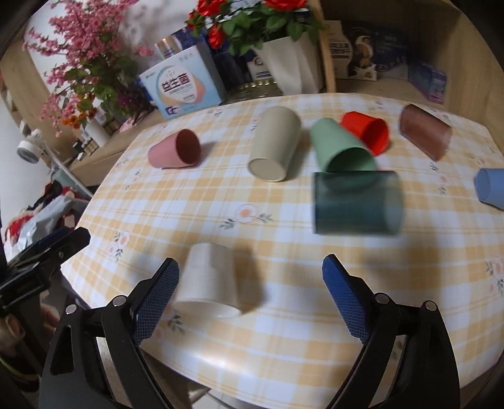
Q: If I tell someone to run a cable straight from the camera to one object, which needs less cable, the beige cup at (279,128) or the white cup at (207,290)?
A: the white cup
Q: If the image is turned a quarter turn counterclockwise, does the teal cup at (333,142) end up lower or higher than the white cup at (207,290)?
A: higher
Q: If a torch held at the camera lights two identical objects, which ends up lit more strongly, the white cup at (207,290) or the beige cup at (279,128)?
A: the white cup
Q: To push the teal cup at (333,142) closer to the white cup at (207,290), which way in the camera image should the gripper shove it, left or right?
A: left
